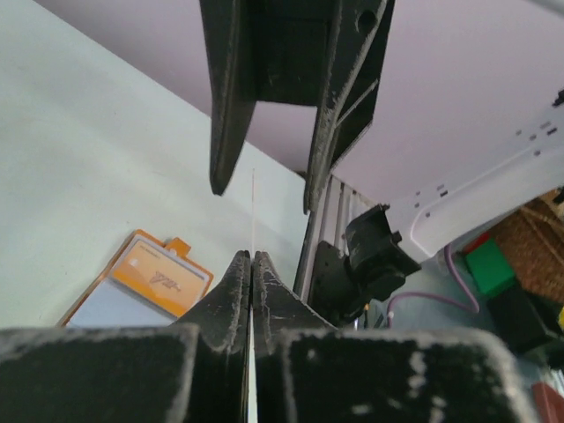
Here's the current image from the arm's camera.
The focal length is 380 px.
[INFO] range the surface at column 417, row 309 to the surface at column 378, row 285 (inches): 9
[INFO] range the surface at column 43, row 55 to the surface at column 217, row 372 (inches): 25
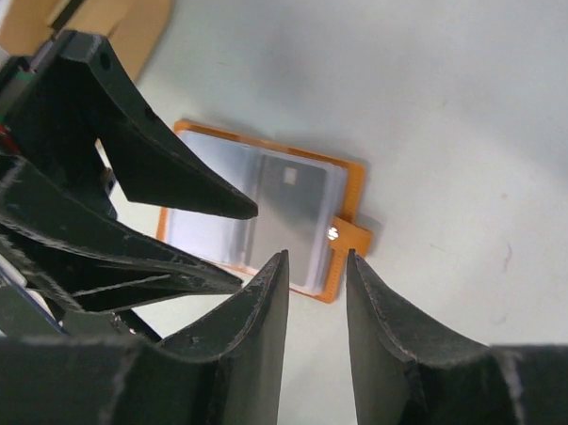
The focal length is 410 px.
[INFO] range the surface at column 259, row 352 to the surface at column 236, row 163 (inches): 9
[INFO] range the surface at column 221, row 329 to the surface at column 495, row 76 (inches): 9
